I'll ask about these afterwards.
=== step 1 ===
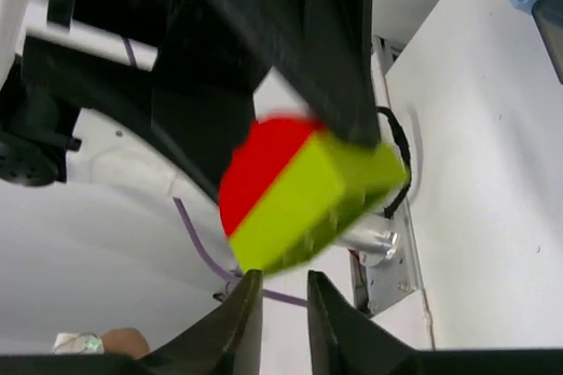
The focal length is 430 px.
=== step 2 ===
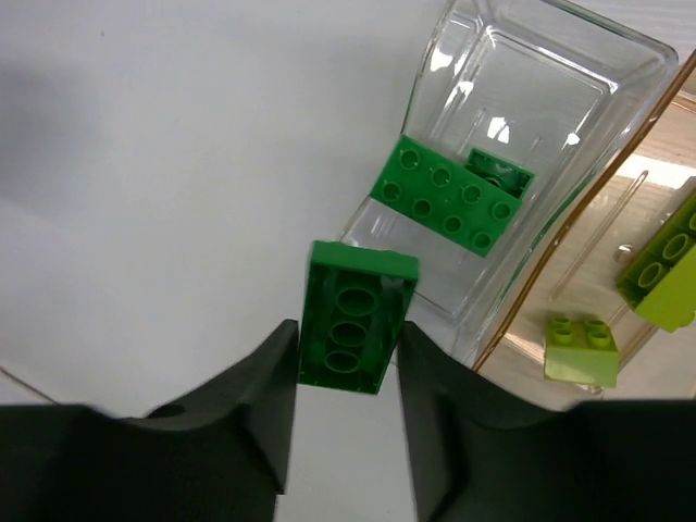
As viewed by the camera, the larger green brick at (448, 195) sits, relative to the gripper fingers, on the right.
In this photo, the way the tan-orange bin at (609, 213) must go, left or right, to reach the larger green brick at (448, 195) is left.
